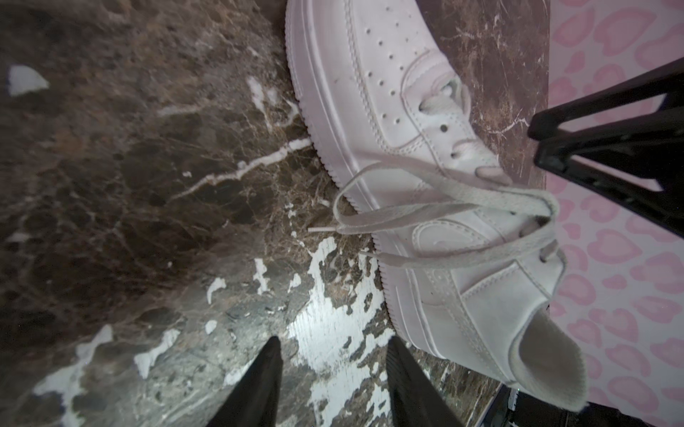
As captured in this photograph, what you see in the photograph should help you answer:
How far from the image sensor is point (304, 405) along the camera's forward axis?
164mm

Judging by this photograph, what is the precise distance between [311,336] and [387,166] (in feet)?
0.387

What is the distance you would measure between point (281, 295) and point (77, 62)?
0.444 ft

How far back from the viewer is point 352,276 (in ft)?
0.610

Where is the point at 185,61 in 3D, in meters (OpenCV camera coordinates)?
(-0.069, -0.067, 0.113)

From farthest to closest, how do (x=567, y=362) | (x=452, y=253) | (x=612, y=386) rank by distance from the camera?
(x=612, y=386) → (x=567, y=362) → (x=452, y=253)

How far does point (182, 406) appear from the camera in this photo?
119mm

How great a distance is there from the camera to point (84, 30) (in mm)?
92

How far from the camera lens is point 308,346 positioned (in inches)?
6.44

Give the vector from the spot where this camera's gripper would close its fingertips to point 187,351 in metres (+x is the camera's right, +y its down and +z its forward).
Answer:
(-0.071, 0.014, 0.025)

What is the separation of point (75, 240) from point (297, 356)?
0.422 feet

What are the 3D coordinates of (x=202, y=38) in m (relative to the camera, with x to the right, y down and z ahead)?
(-0.063, -0.080, 0.116)

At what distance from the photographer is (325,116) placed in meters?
0.135

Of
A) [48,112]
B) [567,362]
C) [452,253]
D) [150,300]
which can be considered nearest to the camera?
[48,112]

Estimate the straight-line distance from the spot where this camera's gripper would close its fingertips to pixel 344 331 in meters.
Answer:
0.096

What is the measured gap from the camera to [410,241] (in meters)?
0.146

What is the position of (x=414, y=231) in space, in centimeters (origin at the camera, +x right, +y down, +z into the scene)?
(4.8, 1.0, 13.9)

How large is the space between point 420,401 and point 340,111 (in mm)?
119

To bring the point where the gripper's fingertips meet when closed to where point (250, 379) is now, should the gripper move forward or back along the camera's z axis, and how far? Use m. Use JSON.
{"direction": "back", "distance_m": 0.023}

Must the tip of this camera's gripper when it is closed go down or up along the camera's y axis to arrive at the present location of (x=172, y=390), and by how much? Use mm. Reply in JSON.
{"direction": "down", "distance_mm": 30}

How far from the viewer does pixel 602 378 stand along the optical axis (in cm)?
57.7

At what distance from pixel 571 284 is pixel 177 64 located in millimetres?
844

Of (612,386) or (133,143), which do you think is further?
(612,386)

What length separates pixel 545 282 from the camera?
0.118 metres

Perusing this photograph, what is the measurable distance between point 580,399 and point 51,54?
0.301 meters

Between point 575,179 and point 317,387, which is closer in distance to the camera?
point 575,179

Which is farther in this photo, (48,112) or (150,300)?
(150,300)
